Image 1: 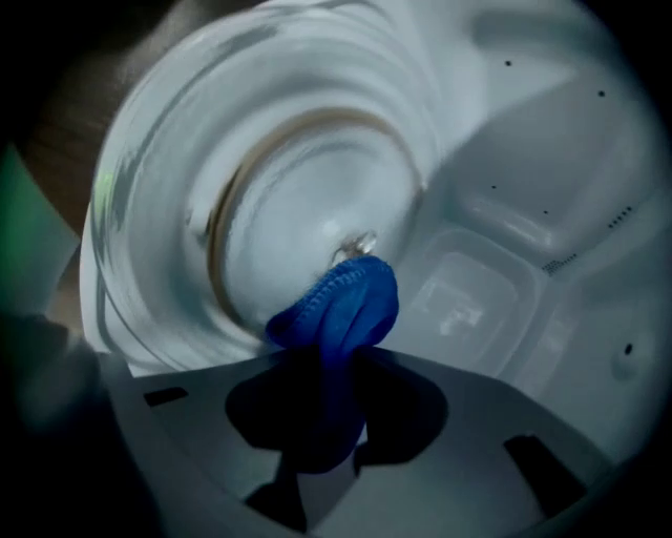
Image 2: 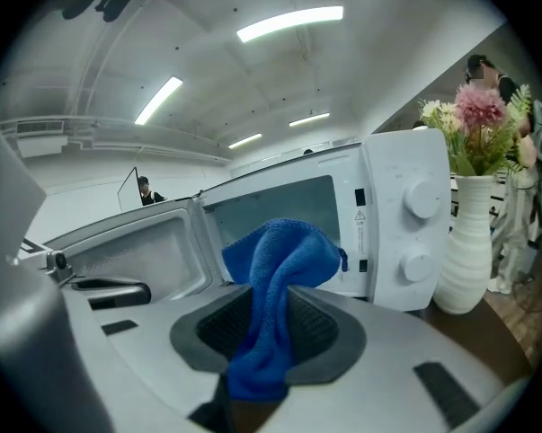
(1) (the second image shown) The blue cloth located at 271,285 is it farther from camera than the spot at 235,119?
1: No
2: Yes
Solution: 1
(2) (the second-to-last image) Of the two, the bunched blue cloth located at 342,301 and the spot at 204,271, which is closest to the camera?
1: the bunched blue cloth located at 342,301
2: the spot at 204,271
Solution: 2
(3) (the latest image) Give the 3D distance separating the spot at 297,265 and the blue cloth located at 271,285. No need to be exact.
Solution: 1 inch
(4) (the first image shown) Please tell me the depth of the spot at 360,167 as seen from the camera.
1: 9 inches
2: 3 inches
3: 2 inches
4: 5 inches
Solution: 2
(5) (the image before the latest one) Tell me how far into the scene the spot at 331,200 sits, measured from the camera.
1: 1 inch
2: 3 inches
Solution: 2
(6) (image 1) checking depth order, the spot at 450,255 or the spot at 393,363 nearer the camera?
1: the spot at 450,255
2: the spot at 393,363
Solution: 2
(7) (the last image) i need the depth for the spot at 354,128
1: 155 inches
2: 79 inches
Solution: 1
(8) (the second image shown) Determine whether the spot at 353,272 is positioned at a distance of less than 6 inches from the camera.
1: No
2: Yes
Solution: 1
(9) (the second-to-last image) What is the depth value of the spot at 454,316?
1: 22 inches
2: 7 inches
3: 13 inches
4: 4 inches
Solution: 2
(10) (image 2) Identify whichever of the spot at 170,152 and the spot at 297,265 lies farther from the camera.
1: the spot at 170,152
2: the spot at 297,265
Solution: 1
